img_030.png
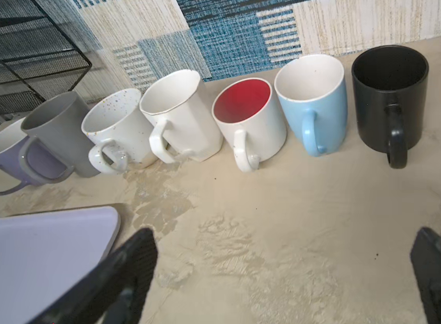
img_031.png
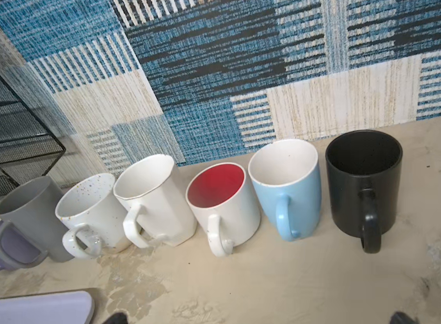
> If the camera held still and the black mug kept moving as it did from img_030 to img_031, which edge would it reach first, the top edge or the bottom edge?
The bottom edge
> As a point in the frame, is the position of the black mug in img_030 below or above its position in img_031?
Above
